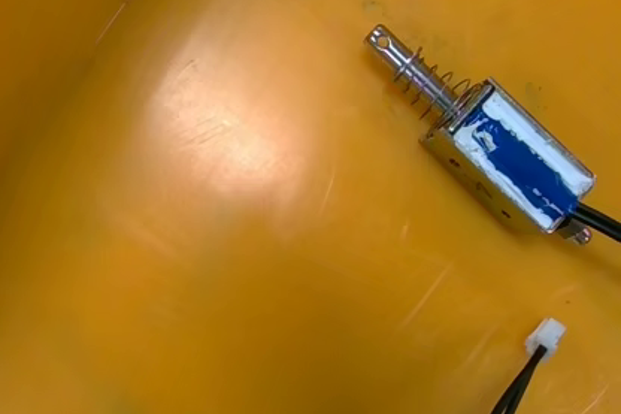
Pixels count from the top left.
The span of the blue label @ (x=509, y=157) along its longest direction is 27 mm.
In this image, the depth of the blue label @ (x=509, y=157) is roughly 113 mm.
